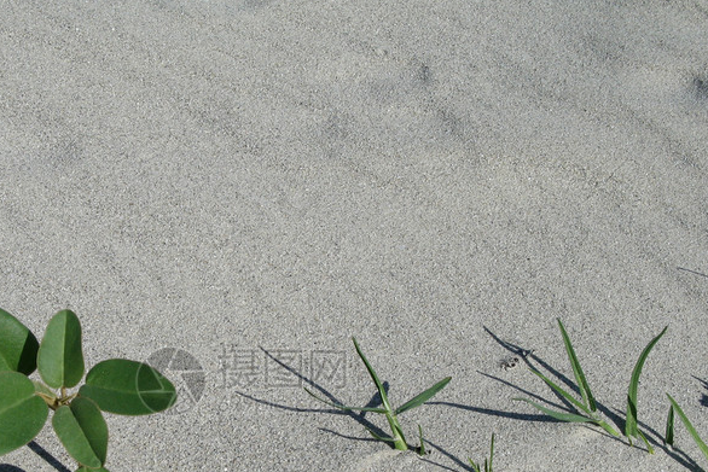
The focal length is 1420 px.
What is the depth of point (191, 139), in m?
0.728
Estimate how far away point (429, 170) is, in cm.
72.8
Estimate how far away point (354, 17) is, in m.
0.807
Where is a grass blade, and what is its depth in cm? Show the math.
Position in the image: (634, 392)
Opposite edges: (630, 442), (665, 326)
Span in the image = √((665 − 630)² + (442 − 326)²) = 121 px
Actual span ≈ 5.3 cm
Distance from the camera = focal length × actual span / span in the image = 1420 × 5.3 / 121 = 62.2 cm
